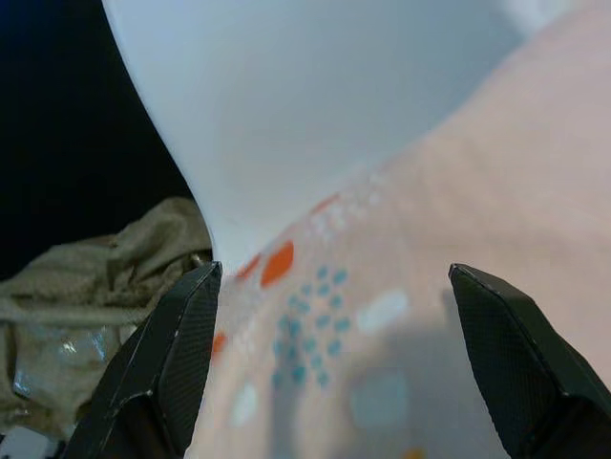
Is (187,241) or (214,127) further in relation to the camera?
(187,241)

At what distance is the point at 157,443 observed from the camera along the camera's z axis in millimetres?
73

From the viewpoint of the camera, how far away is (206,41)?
36.0cm

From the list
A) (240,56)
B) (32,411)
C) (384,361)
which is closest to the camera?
(384,361)

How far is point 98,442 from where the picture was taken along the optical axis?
0.207 feet

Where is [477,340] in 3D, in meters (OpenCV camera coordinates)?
(0.043, 0.029, 0.097)

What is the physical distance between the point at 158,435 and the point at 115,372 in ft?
0.046

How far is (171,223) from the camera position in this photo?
670 mm

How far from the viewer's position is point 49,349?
1.754 feet

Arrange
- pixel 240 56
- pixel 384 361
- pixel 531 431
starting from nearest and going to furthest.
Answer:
pixel 531 431 → pixel 384 361 → pixel 240 56

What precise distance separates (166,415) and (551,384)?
0.070 meters

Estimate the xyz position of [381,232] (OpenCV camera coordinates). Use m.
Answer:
(0.037, 0.004, 0.190)

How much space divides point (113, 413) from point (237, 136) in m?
0.348

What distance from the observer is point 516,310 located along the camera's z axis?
0.272 ft

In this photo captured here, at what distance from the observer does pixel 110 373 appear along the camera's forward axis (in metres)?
0.072

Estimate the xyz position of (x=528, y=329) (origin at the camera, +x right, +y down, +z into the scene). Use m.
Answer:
(0.045, 0.021, 0.078)

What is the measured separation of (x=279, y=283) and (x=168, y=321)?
133 mm

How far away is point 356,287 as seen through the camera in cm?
17.9

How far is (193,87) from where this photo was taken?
1.254 ft

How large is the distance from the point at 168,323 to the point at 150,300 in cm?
55.1

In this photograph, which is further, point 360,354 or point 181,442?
point 360,354

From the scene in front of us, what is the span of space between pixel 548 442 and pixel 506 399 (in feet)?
0.039
